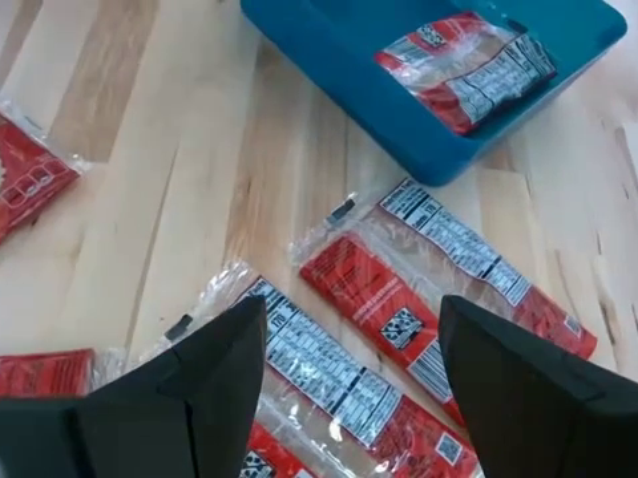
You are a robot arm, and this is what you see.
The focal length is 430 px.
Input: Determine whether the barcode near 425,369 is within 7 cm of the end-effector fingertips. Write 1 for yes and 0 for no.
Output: 0
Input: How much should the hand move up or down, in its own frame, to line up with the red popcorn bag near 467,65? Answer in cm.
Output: 6.8 up
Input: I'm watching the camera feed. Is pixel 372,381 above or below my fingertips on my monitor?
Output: below
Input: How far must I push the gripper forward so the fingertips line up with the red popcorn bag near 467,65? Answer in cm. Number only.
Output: 25.9
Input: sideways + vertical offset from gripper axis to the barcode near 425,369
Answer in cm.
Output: 5.2 right / 9.5 down
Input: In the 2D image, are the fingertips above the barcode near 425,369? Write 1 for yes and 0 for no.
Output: 1
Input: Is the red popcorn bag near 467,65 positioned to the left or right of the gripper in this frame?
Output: right
